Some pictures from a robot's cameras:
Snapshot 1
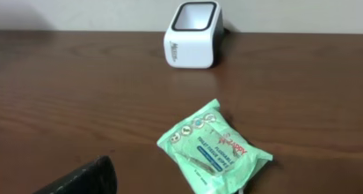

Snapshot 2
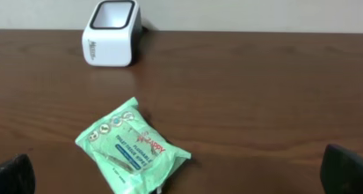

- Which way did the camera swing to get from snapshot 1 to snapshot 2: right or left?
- Right
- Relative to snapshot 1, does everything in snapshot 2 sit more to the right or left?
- Left
